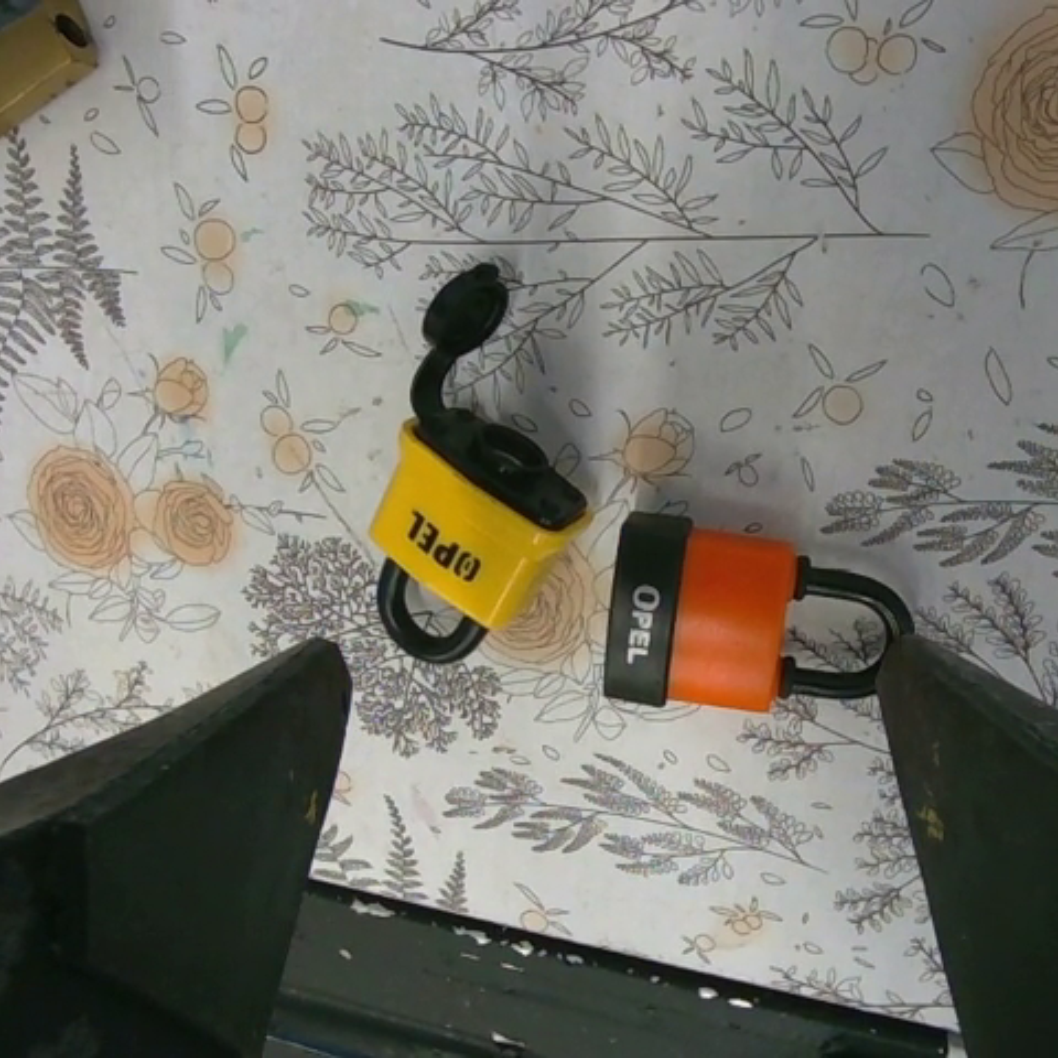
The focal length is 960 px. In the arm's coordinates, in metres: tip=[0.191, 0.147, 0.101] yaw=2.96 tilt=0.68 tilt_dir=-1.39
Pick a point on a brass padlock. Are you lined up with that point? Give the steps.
Brass padlock: at (34, 56)
Where the gripper would land if lowered vertically: (711, 534)
Gap right in the image ≈ -0.176 m
Gap up in the image ≈ 0.116 m
Image right, in the arm's axes = (cos(yaw), sin(yaw)) = (cos(2.96), sin(2.96)) = (-0.984, 0.181)
Image up, in the arm's axes = (-sin(yaw), cos(yaw)) = (-0.181, -0.984)
Move = gap right × image right + gap up × image up = -0.176 × (-0.984, 0.181) + 0.116 × (-0.181, -0.984) = (0.152, -0.146) m
New position = tip + move = (0.191, 0.147) + (0.152, -0.146) = (0.343, 0.001) m
Distance to move = √(0.152² + (-0.146)²) = 0.211 m
Lined up (within 0.02 m)? 0.211 ≥ 0.02, so no
